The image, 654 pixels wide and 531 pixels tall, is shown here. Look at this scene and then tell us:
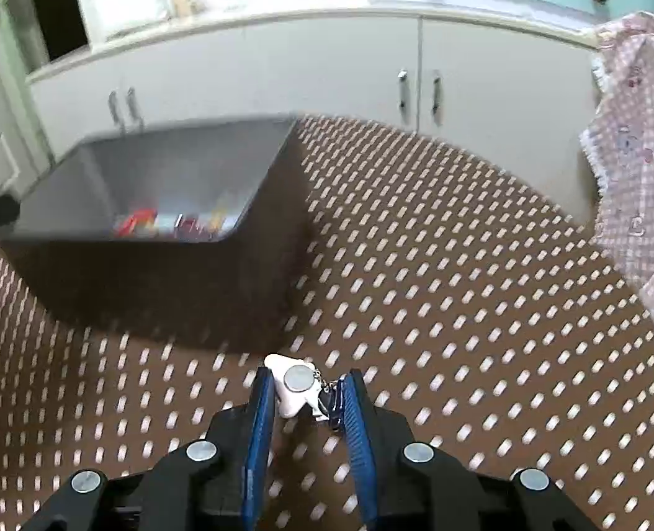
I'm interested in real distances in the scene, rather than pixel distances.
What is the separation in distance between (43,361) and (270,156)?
0.161 meters

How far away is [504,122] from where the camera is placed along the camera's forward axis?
740 mm

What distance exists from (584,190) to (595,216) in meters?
0.071

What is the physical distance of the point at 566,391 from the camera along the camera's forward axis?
0.131 meters

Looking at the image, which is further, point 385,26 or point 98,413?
point 385,26

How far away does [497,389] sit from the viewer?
138 millimetres

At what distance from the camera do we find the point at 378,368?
150 millimetres

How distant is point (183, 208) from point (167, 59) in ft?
2.532

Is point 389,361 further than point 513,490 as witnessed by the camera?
Yes

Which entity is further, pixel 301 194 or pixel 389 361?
pixel 301 194

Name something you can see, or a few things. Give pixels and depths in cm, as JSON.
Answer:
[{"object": "box", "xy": [183, 285], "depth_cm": 13.1}, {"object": "small white charm", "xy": [292, 387], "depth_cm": 11.8}]

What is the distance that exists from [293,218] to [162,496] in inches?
5.40

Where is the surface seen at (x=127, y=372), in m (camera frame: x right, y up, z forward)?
(-0.090, -0.048, 0.153)

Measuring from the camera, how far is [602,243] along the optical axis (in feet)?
2.213

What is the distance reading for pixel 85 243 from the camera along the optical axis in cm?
12.3

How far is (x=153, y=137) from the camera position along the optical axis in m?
0.189

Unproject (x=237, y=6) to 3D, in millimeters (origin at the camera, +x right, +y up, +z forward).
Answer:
(-252, 781, 944)

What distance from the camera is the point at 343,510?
10.9 cm
